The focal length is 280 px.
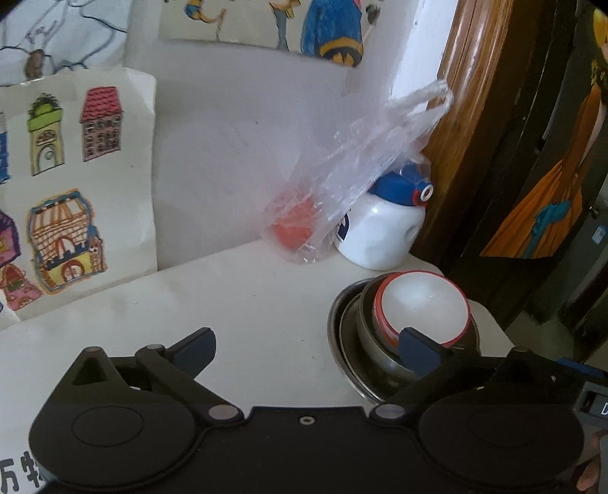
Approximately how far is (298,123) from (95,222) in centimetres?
24.6

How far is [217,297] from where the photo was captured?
0.29 metres

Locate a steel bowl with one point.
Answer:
(371, 342)

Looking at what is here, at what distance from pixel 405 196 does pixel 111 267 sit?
0.33 metres

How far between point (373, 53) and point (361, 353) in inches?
14.42

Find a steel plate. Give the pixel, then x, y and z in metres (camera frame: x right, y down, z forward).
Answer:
(334, 331), at (0.026, 0.062, 0.250)

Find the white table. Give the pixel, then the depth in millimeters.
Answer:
(236,304), 287 millimeters

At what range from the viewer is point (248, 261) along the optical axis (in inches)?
13.36

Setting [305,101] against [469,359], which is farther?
[305,101]

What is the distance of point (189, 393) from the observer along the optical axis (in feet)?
0.21

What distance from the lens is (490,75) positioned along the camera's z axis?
9.95 inches

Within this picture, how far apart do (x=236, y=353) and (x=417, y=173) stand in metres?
0.27

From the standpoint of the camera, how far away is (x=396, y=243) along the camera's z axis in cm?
34.1

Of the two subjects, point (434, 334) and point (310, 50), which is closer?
point (434, 334)

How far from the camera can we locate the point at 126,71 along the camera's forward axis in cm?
15.0

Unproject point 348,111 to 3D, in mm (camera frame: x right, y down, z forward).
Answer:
(57, -203, 343)

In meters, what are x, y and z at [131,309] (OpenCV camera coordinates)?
(-0.177, 0.048, 0.247)

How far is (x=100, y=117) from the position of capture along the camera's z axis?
162 millimetres

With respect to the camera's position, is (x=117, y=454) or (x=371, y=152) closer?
(x=117, y=454)

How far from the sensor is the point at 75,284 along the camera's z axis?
0.22 m

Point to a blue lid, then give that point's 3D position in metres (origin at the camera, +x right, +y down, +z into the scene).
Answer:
(399, 186), at (0.106, -0.086, 0.304)
